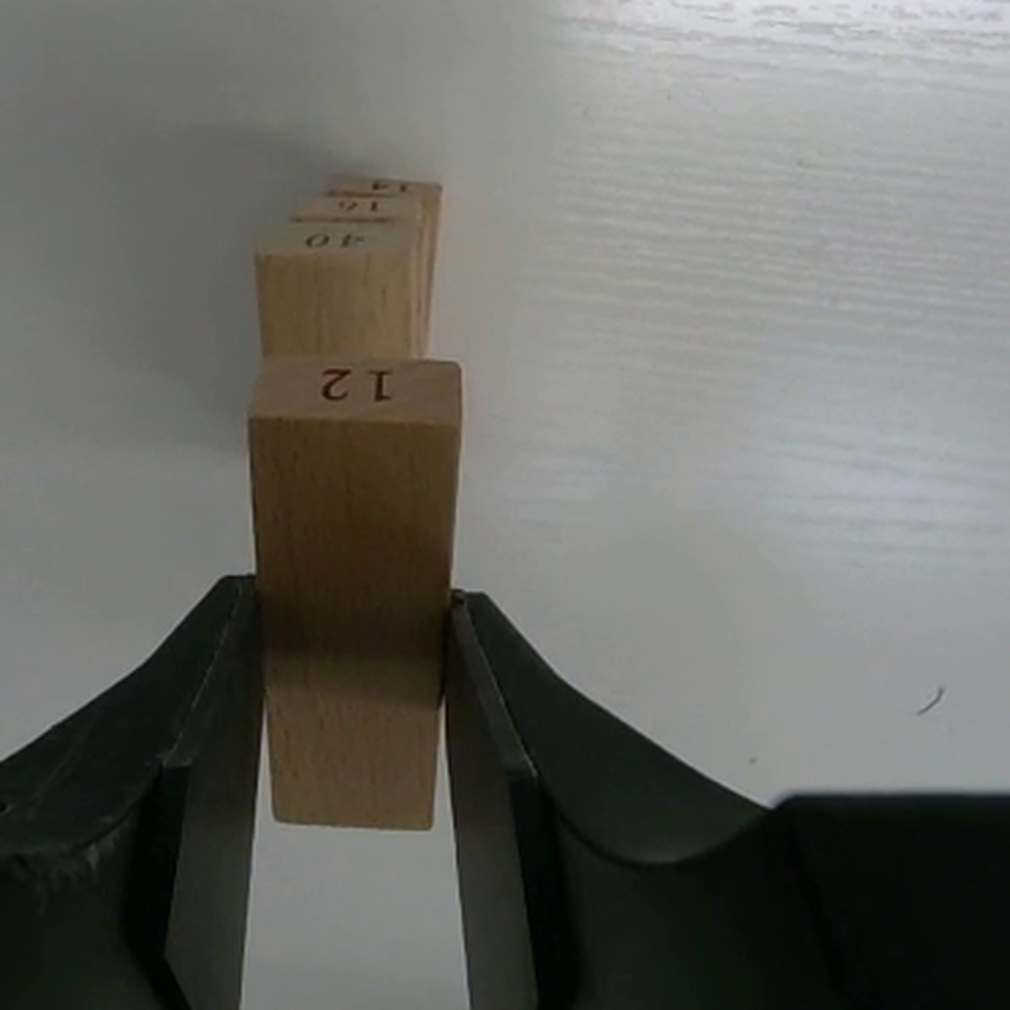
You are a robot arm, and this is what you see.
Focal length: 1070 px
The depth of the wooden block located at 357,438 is 4.8 inches.
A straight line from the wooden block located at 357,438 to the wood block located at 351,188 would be 5.0 inches long.
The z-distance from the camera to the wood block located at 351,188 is 9.3 inches.
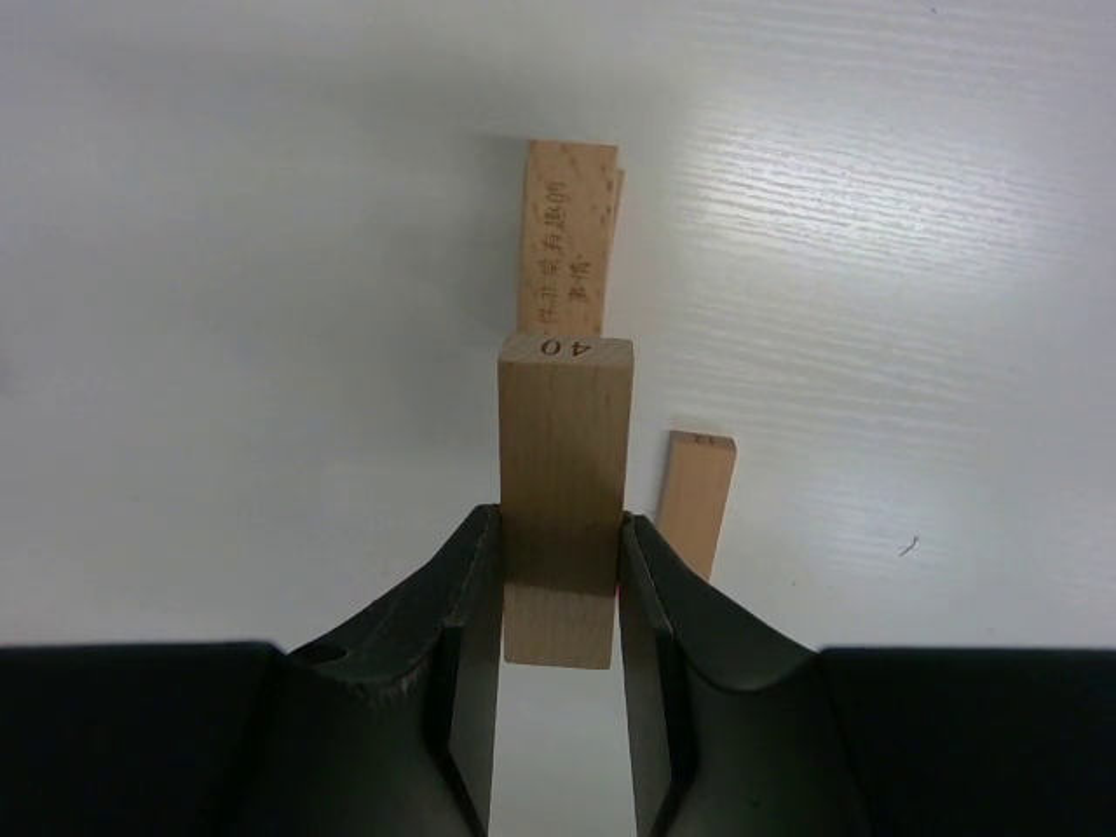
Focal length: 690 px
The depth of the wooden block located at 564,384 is 4.8 inches.
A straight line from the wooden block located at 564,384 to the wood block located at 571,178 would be 3.9 inches long.
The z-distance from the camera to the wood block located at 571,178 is 7.8 inches.
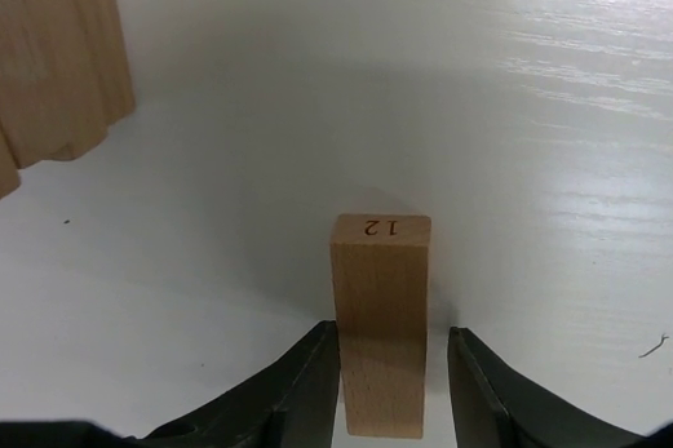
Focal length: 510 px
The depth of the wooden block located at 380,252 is 4.8 inches.
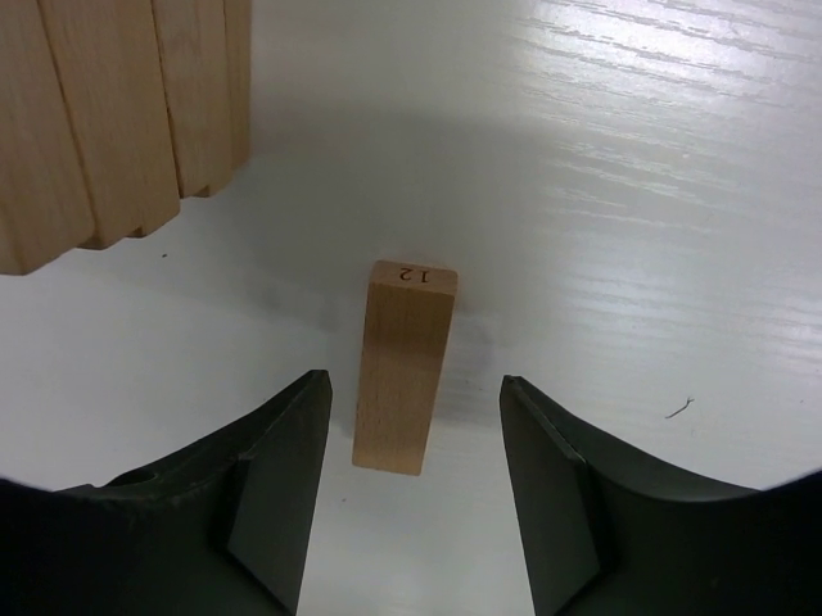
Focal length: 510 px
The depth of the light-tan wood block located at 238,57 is 4.6 inches.
